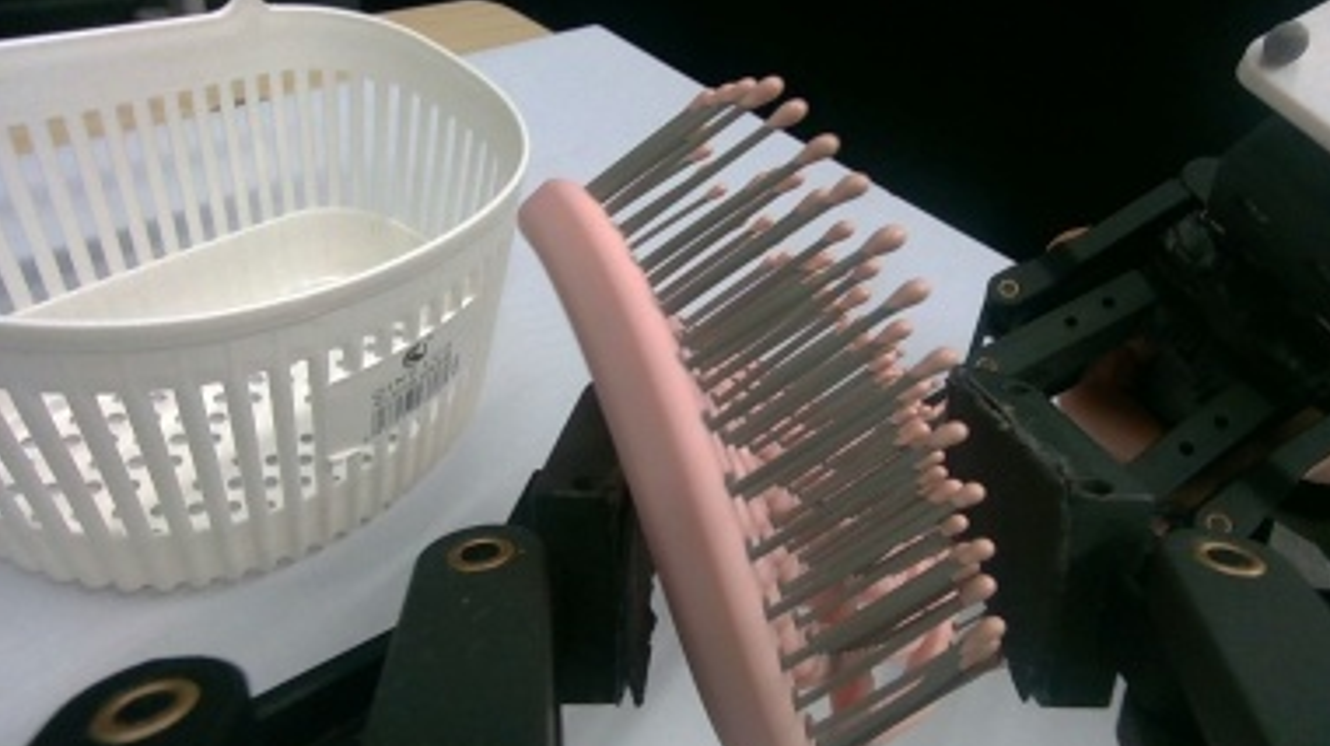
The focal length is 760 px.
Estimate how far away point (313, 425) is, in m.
0.178
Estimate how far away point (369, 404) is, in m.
0.187
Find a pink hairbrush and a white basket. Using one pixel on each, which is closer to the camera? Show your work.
Pink hairbrush: at (750, 425), depth ~ 7.7 cm
White basket: at (260, 159), depth ~ 24.5 cm
Compare the depths: 7.7 < 24.5
Answer: pink hairbrush
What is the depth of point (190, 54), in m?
0.208
